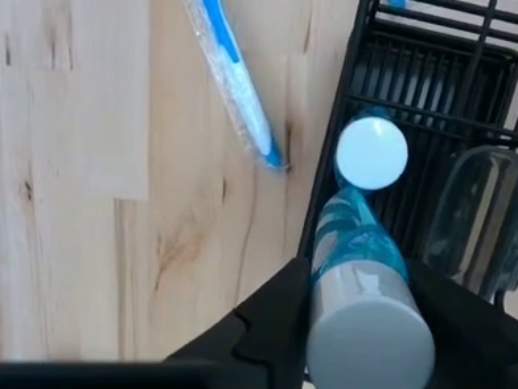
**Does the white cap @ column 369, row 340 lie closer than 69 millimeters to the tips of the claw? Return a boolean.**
True

